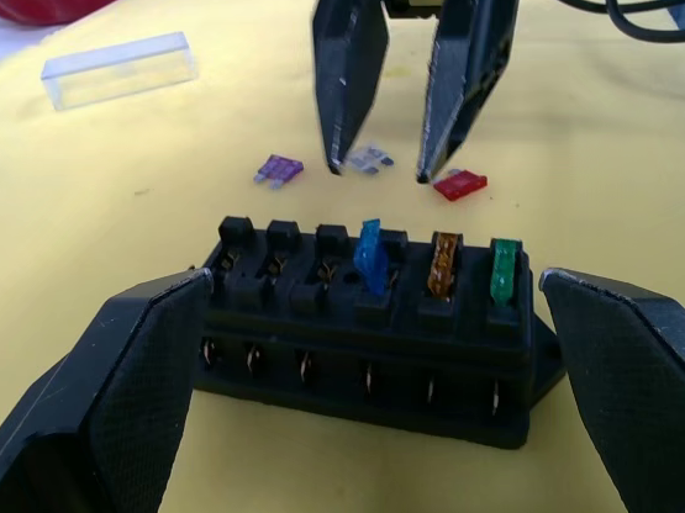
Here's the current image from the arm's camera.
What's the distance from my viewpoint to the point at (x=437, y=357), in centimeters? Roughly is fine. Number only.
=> 12
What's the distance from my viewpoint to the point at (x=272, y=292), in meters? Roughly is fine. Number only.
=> 0.14
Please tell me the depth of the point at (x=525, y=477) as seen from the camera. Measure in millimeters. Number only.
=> 121
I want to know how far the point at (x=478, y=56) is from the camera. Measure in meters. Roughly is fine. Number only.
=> 0.11
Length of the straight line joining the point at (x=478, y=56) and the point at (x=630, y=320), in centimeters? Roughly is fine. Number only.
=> 7
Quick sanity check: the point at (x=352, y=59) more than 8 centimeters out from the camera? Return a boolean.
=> True
